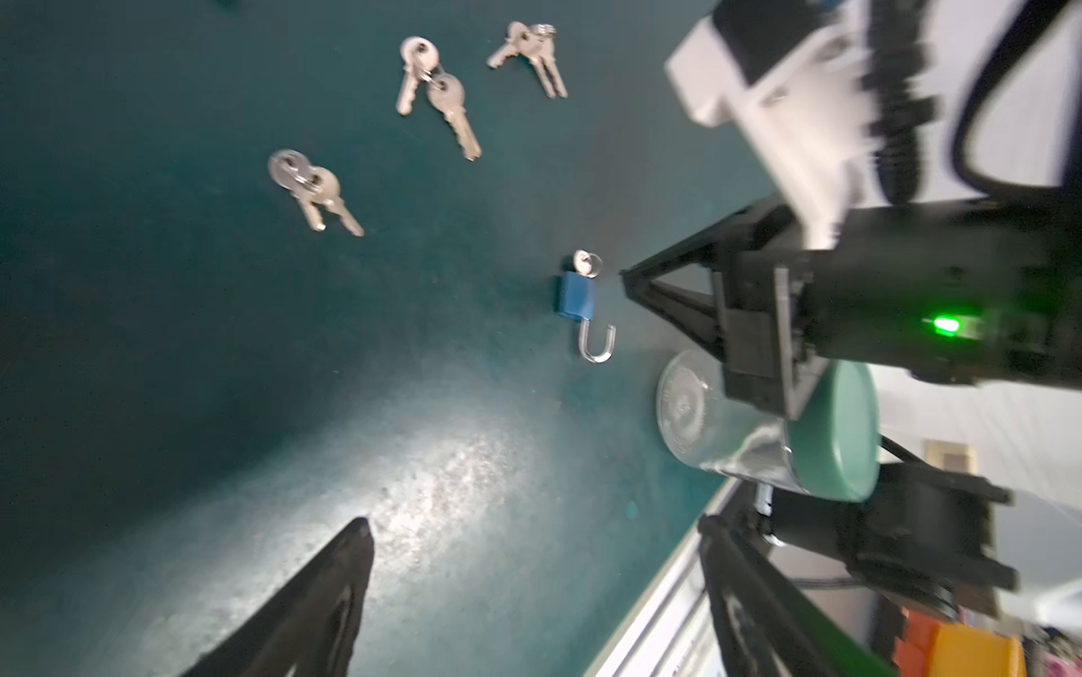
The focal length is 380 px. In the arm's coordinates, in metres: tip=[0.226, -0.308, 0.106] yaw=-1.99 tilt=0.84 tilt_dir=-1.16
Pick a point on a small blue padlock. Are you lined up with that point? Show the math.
Small blue padlock: at (576, 283)
Where the gripper would land if lowered straight down: (397, 465)
Offset right in the picture ≈ 0.101 m
Offset up in the picture ≈ 0.090 m
Picture right, in the arm's axes = (cos(yaw), sin(yaw)) = (cos(-1.99), sin(-1.99)) = (-0.407, -0.913)
Picture up, in the arm's axes = (-sin(yaw), cos(yaw)) = (0.913, -0.407)
Move = offset right × picture right + offset up × picture up = 0.101 × (-0.407, -0.913) + 0.090 × (0.913, -0.407) = (0.041, -0.129) m
Target = tip + move = (0.226, -0.308) + (0.041, -0.129) = (0.267, -0.437) m
Length of the move = √(0.041² + (-0.129)²) = 0.135 m
Lined up (within 0.02 m)? 0.135 ≥ 0.02, so no
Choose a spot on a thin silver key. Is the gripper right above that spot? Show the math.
Thin silver key: at (445, 88)
Where the gripper would land if lowered straight down: (397, 465)
Offset right in the picture ≈ 0.016 m
Offset up in the picture ≈ 0.177 m
Picture right, in the arm's axes = (cos(yaw), sin(yaw)) = (cos(-1.99), sin(-1.99)) = (-0.407, -0.913)
Picture up, in the arm's axes = (-sin(yaw), cos(yaw)) = (0.913, -0.407)
Move = offset right × picture right + offset up × picture up = 0.016 × (-0.407, -0.913) + 0.177 × (0.913, -0.407) = (0.155, -0.087) m
Target = tip + move = (0.226, -0.308) + (0.155, -0.087) = (0.381, -0.395) m
Length of the move = √(0.155² + (-0.087)²) = 0.178 m
Lined up (within 0.02 m)? 0.178 ≥ 0.02, so no
